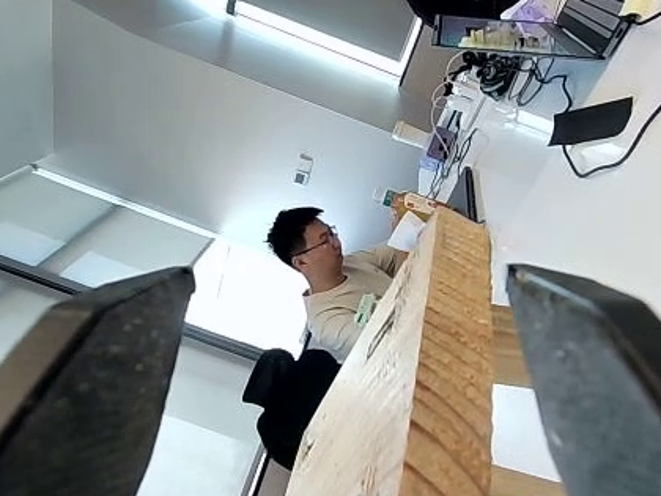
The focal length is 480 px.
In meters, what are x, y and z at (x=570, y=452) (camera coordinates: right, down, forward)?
(0.039, 0.034, 0.075)

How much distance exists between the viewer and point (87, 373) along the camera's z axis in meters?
0.067

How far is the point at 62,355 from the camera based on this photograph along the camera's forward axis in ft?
0.212

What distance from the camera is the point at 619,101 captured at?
21.92 inches

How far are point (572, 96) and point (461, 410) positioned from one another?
2.515 ft

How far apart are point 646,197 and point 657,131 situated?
77 millimetres

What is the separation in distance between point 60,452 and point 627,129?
24.01 inches

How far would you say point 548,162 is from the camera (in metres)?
0.723

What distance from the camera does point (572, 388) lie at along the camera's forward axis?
7.4cm

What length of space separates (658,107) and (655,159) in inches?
2.53

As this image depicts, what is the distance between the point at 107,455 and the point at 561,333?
0.237 feet

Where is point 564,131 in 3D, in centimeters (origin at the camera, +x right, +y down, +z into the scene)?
(34.3, -17.1, 67.9)

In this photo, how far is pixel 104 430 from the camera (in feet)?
0.228

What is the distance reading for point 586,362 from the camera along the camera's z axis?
0.230 feet

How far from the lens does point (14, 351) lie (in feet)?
0.218

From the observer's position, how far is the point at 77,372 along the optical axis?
65 mm

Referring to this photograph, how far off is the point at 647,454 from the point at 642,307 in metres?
0.022

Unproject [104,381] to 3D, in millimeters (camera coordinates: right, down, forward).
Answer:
(-32, 19, 70)
